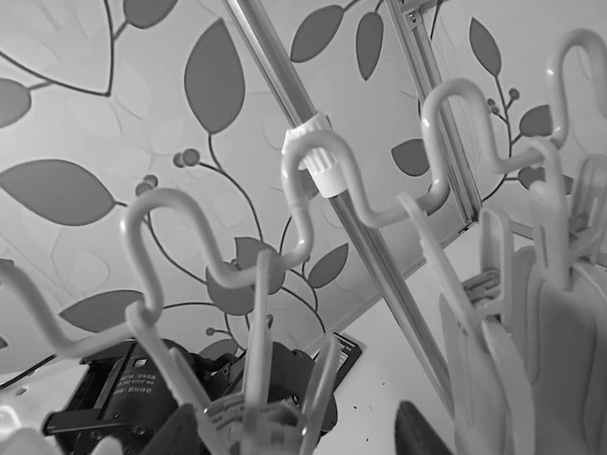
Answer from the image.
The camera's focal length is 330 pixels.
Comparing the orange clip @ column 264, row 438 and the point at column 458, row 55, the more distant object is the point at column 458, row 55.
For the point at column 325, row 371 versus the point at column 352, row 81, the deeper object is the point at column 352, row 81.
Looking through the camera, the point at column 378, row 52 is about 60.4 centimeters away.
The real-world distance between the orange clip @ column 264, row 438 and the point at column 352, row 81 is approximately 59.9 centimeters.
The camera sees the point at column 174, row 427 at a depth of 8.2 centimeters.
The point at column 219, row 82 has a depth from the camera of 53.7 centimeters.
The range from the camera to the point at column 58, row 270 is 54.1 centimeters.
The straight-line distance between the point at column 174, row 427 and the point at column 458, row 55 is 62.3 centimeters.
